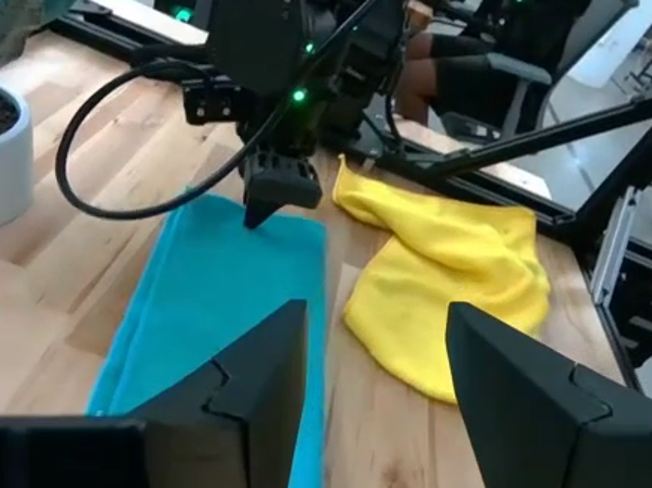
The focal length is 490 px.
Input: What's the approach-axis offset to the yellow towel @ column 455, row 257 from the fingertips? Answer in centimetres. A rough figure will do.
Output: About 37 cm
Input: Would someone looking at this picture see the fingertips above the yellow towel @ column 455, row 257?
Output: No
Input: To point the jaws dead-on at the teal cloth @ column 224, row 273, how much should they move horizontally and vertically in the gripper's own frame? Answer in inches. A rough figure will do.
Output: 4 in left, then 4 in down
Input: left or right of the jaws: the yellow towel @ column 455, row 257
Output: Right
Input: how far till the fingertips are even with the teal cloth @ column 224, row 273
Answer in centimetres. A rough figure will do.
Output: About 26 cm
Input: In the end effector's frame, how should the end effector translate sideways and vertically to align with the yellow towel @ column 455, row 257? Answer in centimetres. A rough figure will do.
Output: 11 cm right, then 13 cm down
